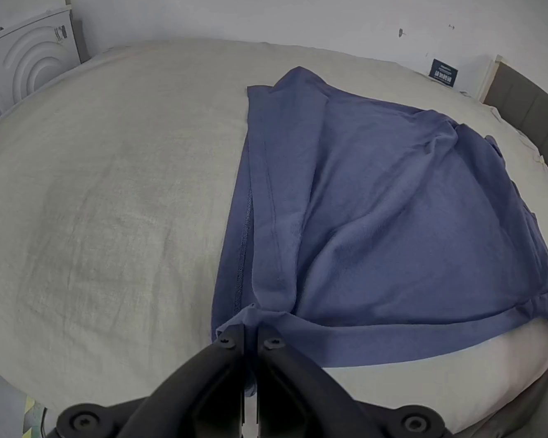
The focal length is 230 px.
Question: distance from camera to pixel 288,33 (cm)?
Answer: 84.5 centimetres

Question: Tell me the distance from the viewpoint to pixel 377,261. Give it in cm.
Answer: 20.1 centimetres

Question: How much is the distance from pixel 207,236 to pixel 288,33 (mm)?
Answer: 1081 millimetres

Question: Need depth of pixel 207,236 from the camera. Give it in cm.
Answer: 19.9 centimetres

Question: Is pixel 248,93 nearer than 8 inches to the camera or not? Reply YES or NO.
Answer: NO

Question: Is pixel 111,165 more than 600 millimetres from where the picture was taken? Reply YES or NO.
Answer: NO

